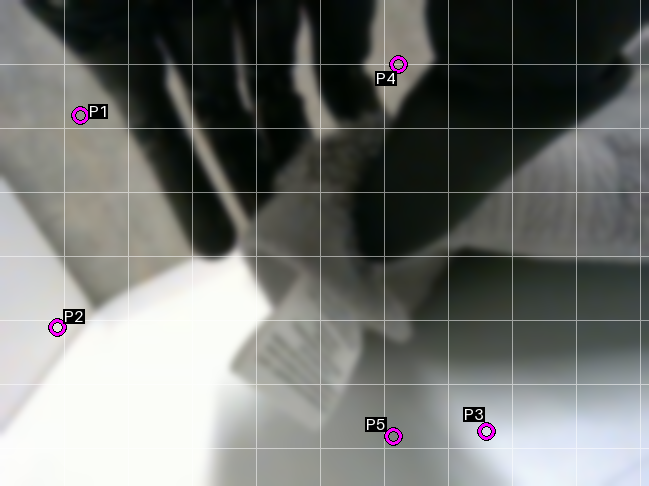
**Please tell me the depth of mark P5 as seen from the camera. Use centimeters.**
14.9 cm

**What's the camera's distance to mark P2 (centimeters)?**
46.6 cm

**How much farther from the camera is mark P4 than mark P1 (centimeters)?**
9.0 cm

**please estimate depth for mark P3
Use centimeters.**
13.5 cm

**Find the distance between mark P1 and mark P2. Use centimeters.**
27.6 cm

